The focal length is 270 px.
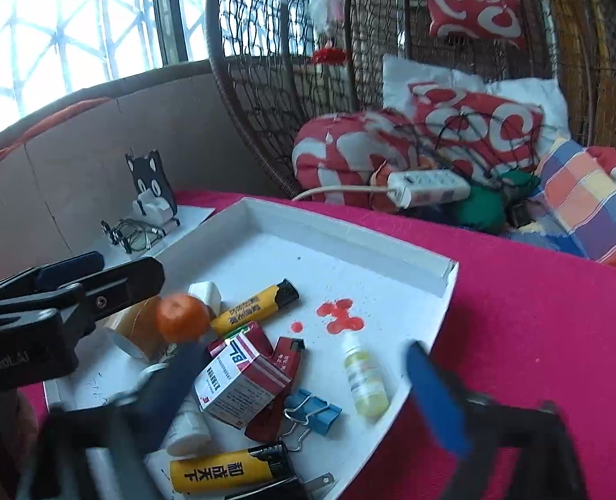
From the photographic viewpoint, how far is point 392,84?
25.27 inches

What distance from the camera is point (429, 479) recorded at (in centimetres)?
10.5

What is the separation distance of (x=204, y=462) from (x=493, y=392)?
19.9cm

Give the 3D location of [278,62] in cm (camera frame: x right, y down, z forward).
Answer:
(-6.2, -42.1, 50.0)

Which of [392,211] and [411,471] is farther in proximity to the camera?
[392,211]

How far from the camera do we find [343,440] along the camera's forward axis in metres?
0.136

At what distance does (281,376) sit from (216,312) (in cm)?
9.3

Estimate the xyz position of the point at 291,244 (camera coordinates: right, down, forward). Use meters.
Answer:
(-0.018, -0.006, 0.303)

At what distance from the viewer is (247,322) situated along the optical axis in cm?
21.1

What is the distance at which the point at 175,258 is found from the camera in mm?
266

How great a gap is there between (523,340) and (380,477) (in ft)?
0.520

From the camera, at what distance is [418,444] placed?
12.5 cm

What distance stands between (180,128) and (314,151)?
33.3 cm

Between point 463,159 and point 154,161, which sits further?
point 463,159

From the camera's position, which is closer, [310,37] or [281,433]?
[281,433]

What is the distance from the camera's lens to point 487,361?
0.160 m

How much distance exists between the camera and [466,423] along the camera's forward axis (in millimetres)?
57

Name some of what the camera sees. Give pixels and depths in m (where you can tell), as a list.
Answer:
- dropper bottle (364, 376): 0.159 m
- red-and-white box (240, 380): 0.135 m
- bright barred window (53, 39)
- black plug (269, 499)
- blue clip (315, 413): 0.142 m
